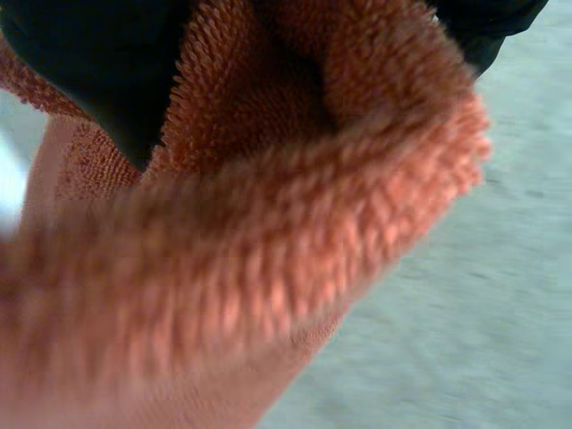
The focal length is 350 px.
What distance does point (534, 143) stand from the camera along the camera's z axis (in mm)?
544

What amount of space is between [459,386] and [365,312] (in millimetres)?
157

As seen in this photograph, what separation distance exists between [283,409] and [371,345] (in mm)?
152

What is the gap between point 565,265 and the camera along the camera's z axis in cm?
50.1

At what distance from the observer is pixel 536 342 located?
0.481 metres

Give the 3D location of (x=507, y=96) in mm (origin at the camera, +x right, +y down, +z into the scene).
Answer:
(363, -187, 564)

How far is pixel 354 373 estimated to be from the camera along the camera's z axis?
0.491 meters

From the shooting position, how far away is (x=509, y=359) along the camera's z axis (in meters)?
0.479

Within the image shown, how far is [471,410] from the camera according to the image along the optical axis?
46.9cm

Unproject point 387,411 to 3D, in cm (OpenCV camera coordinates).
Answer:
(14.3, 27.3, 47.7)

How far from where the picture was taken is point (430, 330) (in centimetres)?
49.6

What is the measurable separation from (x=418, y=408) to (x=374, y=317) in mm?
131

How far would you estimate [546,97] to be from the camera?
559mm

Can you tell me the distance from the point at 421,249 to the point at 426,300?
0.241 ft

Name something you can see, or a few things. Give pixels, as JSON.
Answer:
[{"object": "orange cloth", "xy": [268, 250]}]
